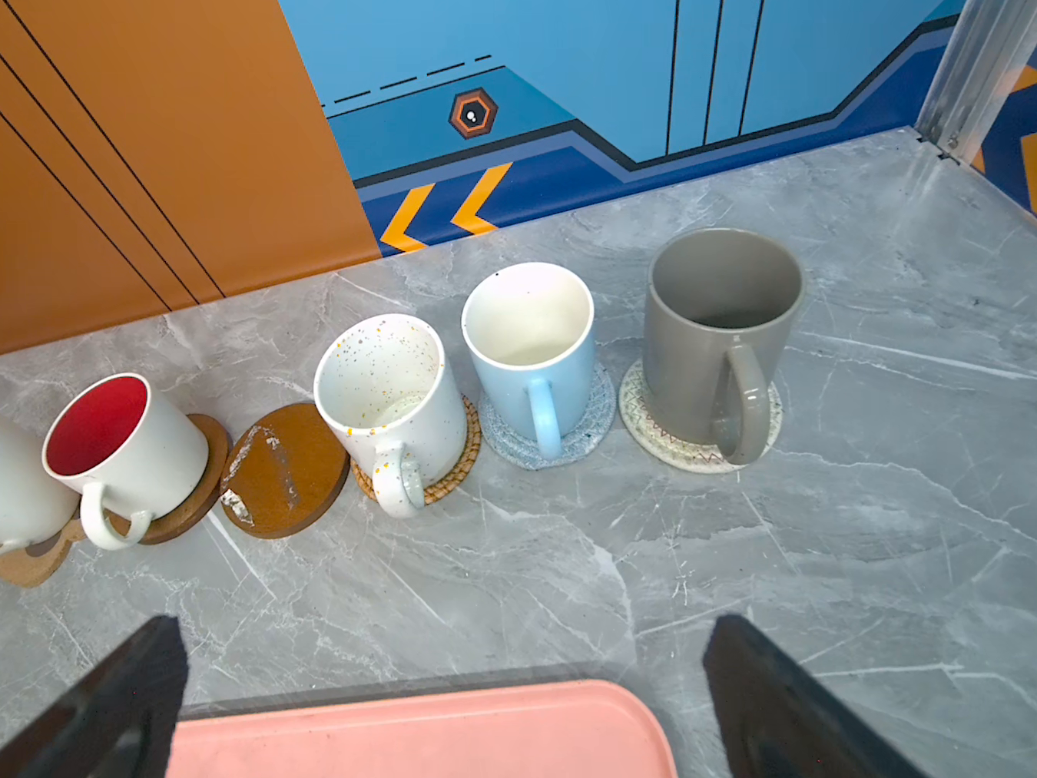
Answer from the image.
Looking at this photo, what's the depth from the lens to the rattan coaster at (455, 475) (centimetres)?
38.9 centimetres.
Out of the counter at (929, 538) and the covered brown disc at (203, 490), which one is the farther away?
The covered brown disc.
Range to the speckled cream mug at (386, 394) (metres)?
0.418 metres.
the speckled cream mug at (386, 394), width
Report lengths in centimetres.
8.0 centimetres.
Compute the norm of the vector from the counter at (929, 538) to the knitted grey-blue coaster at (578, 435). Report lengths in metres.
0.205 metres.
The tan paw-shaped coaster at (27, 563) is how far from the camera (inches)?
17.0 inches.
